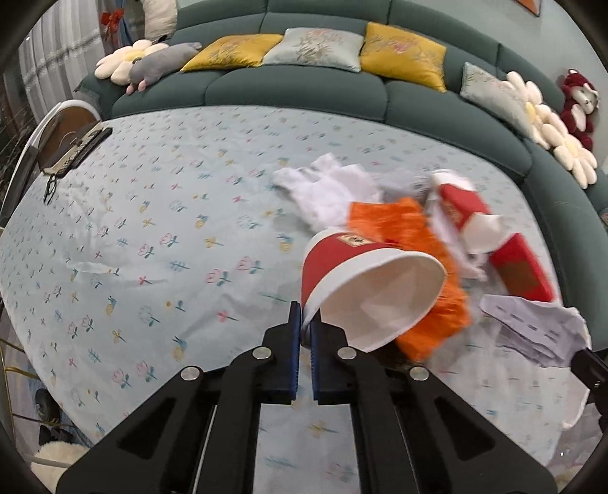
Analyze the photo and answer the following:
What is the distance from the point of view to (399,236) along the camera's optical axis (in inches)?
7.84

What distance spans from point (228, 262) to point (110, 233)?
0.178 meters

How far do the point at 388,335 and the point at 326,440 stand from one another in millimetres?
93

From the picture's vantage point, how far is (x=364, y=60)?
78.2 cm

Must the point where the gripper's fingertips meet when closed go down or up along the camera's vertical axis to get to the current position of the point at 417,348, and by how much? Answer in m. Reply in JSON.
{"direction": "down", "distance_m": 0.039}

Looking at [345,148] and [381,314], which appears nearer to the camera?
[381,314]

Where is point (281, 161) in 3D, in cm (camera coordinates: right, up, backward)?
(-3.1, 11.5, -30.0)

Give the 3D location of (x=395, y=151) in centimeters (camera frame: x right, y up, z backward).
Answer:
(14.7, 15.5, -33.6)

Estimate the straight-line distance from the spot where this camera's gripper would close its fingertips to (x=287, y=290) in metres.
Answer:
0.066

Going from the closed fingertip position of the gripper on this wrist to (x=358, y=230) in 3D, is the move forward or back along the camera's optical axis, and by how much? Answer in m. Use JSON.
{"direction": "forward", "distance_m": 0.067}

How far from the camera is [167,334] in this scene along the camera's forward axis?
0.536ft

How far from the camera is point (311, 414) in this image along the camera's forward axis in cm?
13.7

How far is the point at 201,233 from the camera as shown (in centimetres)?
22.6

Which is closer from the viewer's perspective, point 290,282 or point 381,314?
point 381,314

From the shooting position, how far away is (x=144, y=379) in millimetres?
137

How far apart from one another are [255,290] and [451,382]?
7.52 inches

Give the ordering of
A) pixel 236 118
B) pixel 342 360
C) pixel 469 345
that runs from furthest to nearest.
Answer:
pixel 236 118 → pixel 469 345 → pixel 342 360

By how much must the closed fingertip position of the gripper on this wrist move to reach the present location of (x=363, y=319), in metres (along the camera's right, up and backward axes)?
(0.036, -0.009, -0.004)

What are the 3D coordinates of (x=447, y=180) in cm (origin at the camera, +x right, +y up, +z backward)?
(15.0, 7.0, -20.7)

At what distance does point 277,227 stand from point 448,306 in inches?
6.82

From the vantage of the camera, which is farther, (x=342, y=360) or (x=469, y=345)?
(x=469, y=345)

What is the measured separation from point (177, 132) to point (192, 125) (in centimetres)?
3.5

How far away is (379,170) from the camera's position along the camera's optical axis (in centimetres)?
29.9

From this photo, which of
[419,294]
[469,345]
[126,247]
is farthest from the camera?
[126,247]

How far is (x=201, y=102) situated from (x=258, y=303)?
3.085ft

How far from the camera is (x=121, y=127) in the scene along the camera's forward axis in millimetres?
412

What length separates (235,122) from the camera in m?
0.372
